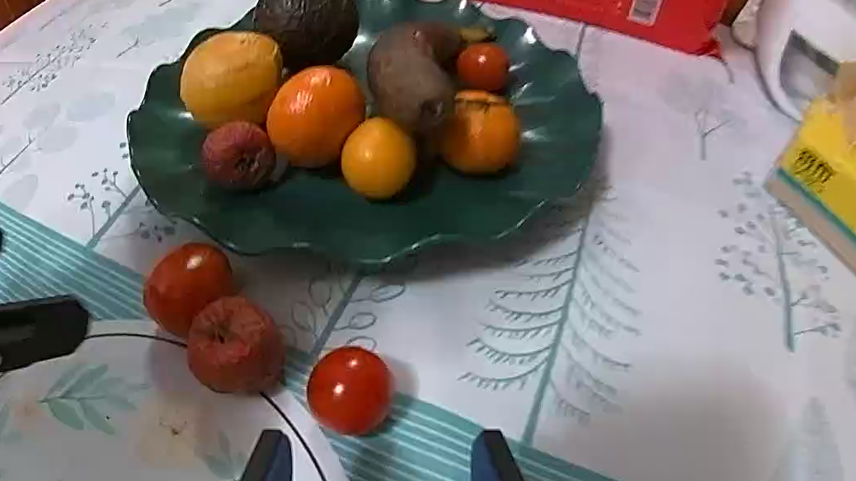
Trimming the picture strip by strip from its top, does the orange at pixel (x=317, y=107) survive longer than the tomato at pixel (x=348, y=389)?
No.

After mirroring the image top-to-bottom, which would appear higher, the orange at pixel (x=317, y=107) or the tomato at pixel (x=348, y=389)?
The tomato.

